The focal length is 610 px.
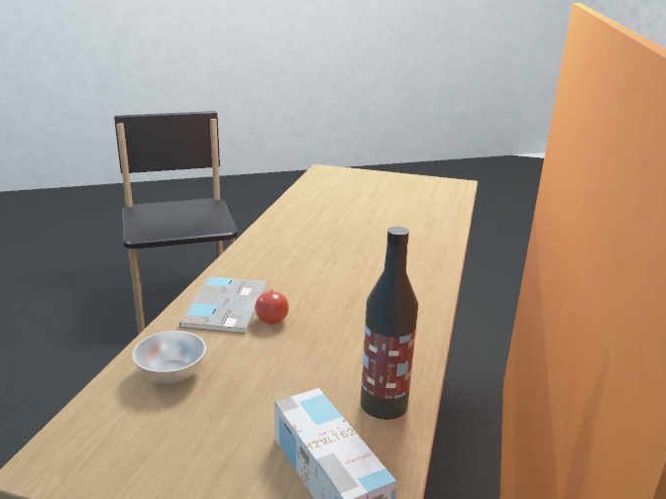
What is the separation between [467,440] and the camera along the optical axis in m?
2.05

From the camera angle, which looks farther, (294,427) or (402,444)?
(402,444)

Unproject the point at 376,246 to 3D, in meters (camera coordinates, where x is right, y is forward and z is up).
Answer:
(0.107, 1.541, 0.009)

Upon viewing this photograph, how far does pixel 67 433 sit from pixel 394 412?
19.35 inches

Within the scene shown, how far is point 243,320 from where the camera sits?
117.7cm

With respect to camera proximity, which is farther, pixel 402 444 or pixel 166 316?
pixel 166 316

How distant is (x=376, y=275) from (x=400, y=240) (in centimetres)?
54.8

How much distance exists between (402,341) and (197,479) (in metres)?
0.34

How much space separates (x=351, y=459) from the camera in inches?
30.55

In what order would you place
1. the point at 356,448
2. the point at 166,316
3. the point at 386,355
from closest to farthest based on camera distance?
the point at 356,448
the point at 386,355
the point at 166,316

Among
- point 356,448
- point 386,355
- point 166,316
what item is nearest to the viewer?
point 356,448

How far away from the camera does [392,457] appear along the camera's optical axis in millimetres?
878

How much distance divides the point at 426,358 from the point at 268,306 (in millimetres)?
307

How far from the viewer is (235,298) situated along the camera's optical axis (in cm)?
125.2

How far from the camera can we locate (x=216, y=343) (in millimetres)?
1124

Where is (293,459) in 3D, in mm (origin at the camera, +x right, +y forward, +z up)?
(-54, 845, -291)

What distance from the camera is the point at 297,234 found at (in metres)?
1.59

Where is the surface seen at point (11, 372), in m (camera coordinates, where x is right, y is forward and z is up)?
(-1.217, 2.274, -0.467)

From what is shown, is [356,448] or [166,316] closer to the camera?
[356,448]

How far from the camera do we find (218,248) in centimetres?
281.8

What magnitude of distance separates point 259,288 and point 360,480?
24.14 inches

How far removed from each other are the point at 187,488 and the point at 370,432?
277mm

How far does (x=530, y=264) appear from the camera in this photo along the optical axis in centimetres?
191.2
